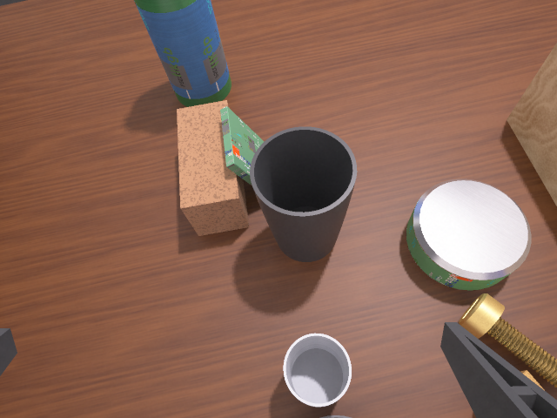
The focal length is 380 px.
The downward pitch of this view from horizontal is 62°.
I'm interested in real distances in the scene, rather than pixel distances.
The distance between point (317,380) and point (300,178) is 6.0 inches.
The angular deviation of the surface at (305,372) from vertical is 90°.
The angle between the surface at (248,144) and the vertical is 25°.
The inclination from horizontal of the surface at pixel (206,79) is 90°.
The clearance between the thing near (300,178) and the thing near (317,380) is 2.5 inches.
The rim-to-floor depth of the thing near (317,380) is 2.0 inches.
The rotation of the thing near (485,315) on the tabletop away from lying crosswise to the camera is 45°.
